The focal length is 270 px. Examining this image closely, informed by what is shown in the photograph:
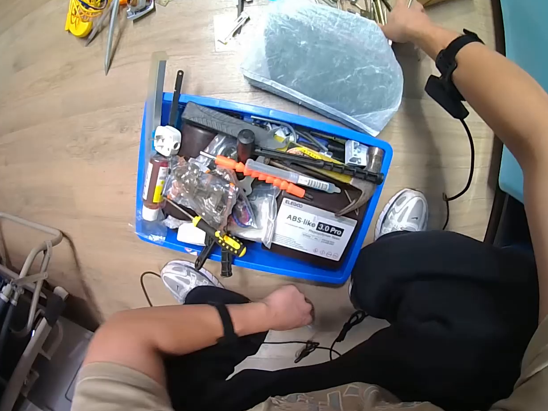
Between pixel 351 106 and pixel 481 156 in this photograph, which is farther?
pixel 481 156

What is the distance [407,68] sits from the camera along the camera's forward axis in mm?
451

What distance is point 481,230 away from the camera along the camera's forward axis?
1.855 ft

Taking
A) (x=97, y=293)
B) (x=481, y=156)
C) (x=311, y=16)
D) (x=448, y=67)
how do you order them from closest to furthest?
(x=448, y=67) → (x=311, y=16) → (x=481, y=156) → (x=97, y=293)

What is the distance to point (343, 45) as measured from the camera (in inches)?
13.84

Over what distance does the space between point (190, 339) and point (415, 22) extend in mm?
550

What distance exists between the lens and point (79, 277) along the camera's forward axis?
2.217 feet

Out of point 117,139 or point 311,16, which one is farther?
point 117,139

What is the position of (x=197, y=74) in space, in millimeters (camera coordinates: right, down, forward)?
(-148, -253, 471)

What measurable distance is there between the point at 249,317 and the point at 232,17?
1.797 feet

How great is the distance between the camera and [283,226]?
18.35 inches

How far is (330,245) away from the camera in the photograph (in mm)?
477

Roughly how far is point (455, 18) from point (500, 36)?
0.123m

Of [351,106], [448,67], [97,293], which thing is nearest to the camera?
[448,67]

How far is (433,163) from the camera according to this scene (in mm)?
519

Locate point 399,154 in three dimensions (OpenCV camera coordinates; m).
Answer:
(0.259, -0.103, 0.514)

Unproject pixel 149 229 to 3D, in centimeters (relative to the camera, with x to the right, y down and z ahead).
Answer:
(-24.6, 4.8, 50.2)

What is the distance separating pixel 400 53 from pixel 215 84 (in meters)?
0.375

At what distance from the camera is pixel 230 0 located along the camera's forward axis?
1.362 feet

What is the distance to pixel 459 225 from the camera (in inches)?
22.05

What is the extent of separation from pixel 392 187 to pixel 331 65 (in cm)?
29.0

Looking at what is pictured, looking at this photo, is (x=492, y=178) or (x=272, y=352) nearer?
(x=492, y=178)

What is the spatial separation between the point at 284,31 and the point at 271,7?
0.153 ft
